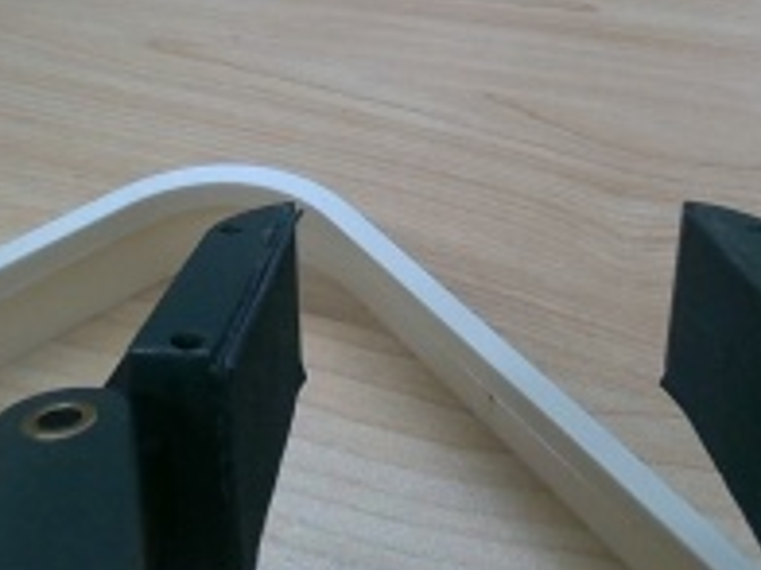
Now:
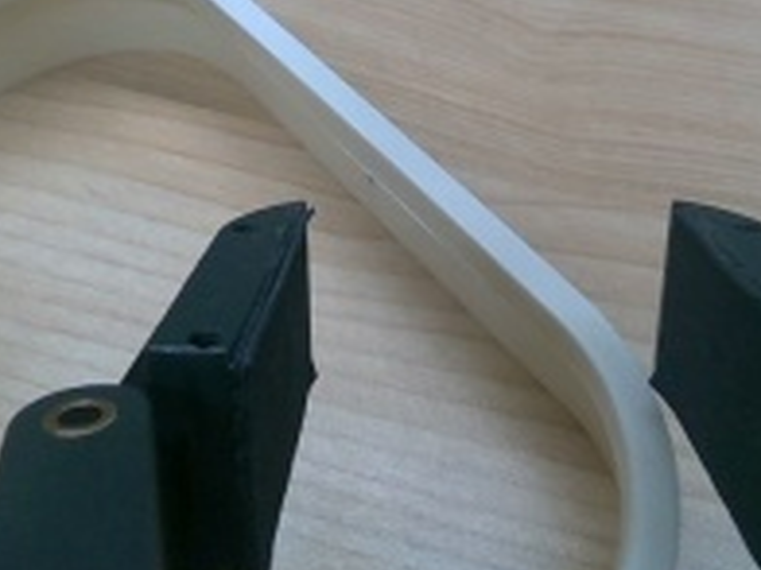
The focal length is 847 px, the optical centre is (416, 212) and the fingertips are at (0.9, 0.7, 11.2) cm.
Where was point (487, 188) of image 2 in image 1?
[594, 398]
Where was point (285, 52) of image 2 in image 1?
[382, 254]
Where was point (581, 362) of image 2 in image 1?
out of view
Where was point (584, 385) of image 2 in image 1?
out of view
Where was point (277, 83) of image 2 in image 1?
[380, 287]
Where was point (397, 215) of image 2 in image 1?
[512, 427]
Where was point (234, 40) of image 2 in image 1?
[337, 244]
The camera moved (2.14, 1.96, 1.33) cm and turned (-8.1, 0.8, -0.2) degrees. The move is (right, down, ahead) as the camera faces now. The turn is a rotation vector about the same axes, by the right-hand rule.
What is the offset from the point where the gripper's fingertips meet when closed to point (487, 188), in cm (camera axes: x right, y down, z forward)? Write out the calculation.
Match in image 1: (594, 398)
Lens distortion: small
Without the rotation = (594, 398) rotated by (8.1, -0.8, 0.2) degrees = (578, 276)
Parallax in x = 578 - 487 = 91 px
Pixels from centre = 578 - 416 = 162 px
Depth = (focal length · move right - pixels from centre · move ahead) / parallax = (847 · 2.14 - 162 · 1.33) / 91 = (1812.58 - 215.46) / 91 = 1597.12 / 91 = 17.6 cm
Right of the camera = (x - centre x) · depth / focal length = (487 - 416) · 17.6 / 847 = 1.5 cm
Down from the camera = (y - centre y) · depth / focal length = (188 - 212) · 17.6 / 847 = -0.5 cm
From the fingertips = (right, down, depth) - fingertips = (1.5, -0.5, 17.6) - (0.9, 0.7, 11.2) = (0.6, -1.2, 6.4) cm
Would closing now pinch that exact spot? no
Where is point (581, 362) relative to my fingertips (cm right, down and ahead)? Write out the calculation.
Match in image 1: out of view, so can't triangulate
Depth ≈ 13.2 cm
Right of the camera = (x - centre x) · depth / focal length = (581 - 416) · 13.2 / 847 = 2.6 cm
Down from the camera = (y - centre y) · depth / focal length = (362 - 212) · 13.2 / 847 = 2.3 cm
From the fingertips = (right, down, depth) - fingertips = (2.6, 2.3, 13.2) - (0.9, 0.7, 11.2) = (1.7, 1.6, 2.0) cm
Would closing now pinch that exact spot? no
